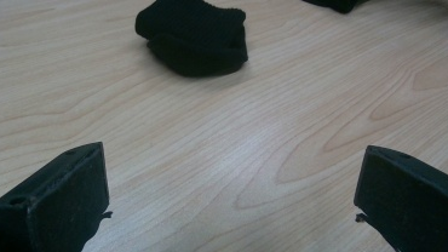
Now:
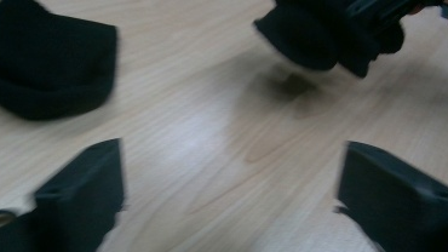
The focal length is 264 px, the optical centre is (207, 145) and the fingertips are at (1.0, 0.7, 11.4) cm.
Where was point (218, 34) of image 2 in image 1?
[328, 22]
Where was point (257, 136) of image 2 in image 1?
[378, 101]
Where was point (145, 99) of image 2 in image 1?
[273, 68]
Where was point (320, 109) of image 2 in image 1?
[440, 83]
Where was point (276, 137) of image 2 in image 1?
[397, 103]
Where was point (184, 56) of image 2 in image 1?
[300, 38]
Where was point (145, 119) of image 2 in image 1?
[276, 81]
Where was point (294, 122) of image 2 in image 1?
[414, 92]
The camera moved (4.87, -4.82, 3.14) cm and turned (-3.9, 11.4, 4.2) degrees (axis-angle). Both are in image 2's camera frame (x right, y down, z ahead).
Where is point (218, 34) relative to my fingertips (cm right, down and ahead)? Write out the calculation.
Match in image 1: (328, 22)
Lens distortion: small
Without the rotation = (328, 22) rotated by (3.9, -11.4, -4.2) degrees = (263, 2)
Parallax in x = 263 - 218 = 45 px
Pixels from centre = 263 - 207 = 56 px
Depth = (focal length · move right - pixels from centre · move ahead) / parallax = (264 · 4.87 - 56 · 3.14) / 45 = (1285.68 - 175.84) / 45 = 1109.84 / 45 = 24.7 cm
Right of the camera = (x - centre x) · depth / focal length = (218 - 207) · 24.7 / 264 = 1.0 cm
Down from the camera = (y - centre y) · depth / focal length = (34 - 145) · 24.7 / 264 = -10.4 cm
From the fingertips = (right, down, depth) - fingertips = (1.0, -10.4, 24.7) - (1.0, 0.7, 11.4) = (0.0, -11.1, 13.3) cm
If I closed now, would that point be between the fingertips? no
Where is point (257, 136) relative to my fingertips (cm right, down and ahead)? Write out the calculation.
Match in image 1: (378, 101)
Lens distortion: small
Without the rotation = (378, 101) rotated by (3.9, -11.4, -4.2) degrees = (309, 78)
Parallax in y = 78 - 136 = -58 px
Pixels from centre = 78 - 145 = -67 px
Depth = (focal length · move down - pixels from centre · move ahead) / parallax = (264 · (-4.82) - (-67) · 3.14) / (-58) = (-1272.48 - (-210.38)) / (-58) = -1062.1 / (-58) = 18.3 cm
Right of the camera = (x - centre x) · depth / focal length = (257 - 207) · 18.3 / 264 = 3.5 cm
Down from the camera = (y - centre y) · depth / focal length = (136 - 145) · 18.3 / 264 = -0.6 cm
From the fingertips = (right, down, depth) - fingertips = (3.5, -0.6, 18.3) - (1.0, 0.7, 11.4) = (2.5, -1.3, 6.9) cm
If I closed now, would that point be between the fingertips? no
